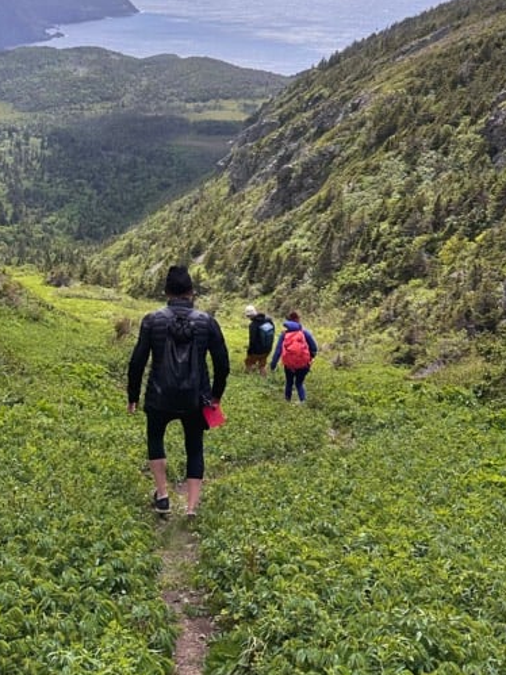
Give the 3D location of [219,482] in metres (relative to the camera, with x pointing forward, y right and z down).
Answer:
(16.14, -0.74, 2.87)

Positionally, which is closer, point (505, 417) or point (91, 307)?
point (505, 417)

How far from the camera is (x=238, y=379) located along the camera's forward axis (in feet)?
97.9

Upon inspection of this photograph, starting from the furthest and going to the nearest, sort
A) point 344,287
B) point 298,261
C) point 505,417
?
1. point 298,261
2. point 344,287
3. point 505,417

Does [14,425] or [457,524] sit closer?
[457,524]

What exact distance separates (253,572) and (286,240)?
70.3m

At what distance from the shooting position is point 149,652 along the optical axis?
28.8ft

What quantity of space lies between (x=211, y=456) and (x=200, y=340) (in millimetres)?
6840

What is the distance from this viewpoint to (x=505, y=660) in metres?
8.76

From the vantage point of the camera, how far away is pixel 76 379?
24602 mm

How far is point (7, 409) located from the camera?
61.3ft

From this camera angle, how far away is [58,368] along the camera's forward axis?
25.5 meters

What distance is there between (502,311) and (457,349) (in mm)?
5832

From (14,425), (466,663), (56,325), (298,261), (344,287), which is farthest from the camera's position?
(298,261)

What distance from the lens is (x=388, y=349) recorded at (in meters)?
39.8

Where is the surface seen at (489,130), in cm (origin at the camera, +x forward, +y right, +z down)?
(7313, 2249, -2000)

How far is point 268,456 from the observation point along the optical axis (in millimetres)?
19408

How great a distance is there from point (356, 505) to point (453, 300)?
3338 centimetres

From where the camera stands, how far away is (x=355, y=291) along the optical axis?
5693cm

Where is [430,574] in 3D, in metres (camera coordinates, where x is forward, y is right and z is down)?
(10.83, 2.25, 2.99)

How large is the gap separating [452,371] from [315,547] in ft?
65.5

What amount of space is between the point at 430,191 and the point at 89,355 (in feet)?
157

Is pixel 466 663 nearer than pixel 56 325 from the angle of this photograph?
Yes
